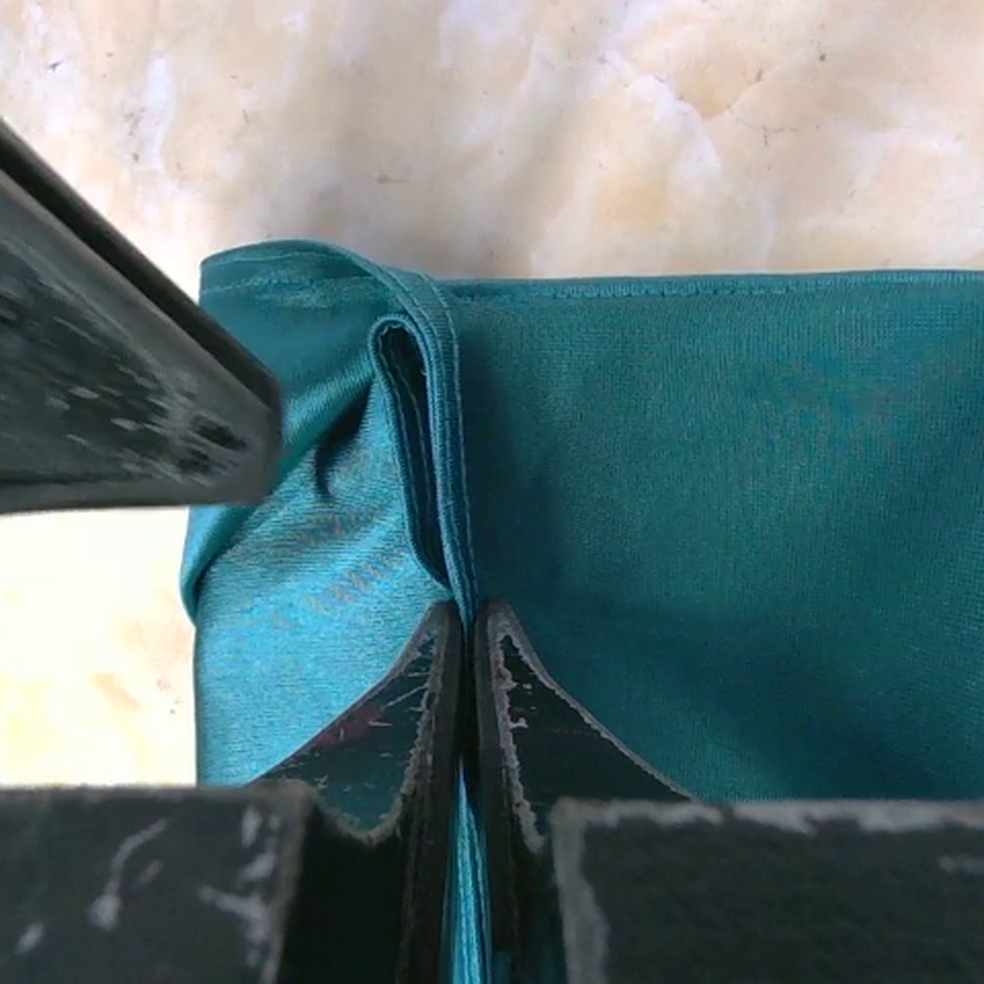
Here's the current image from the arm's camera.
Does the cloth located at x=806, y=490 lie left or right of the jaws? Format: JSON
Answer: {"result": "right"}
